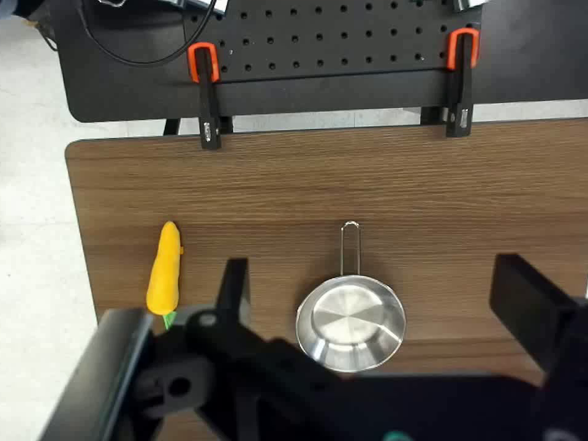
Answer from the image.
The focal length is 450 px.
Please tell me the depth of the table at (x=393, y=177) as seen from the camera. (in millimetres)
Roughly 521 mm.
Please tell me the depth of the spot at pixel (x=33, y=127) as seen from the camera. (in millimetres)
Roughly 1192 mm.
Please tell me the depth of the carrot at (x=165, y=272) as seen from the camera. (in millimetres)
Roughly 517 mm.
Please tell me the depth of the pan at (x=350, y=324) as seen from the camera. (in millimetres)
Roughly 575 mm.
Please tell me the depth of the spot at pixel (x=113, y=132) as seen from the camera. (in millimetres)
Roughly 1190 mm.
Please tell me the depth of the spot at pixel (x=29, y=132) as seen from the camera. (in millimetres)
Roughly 1198 mm.
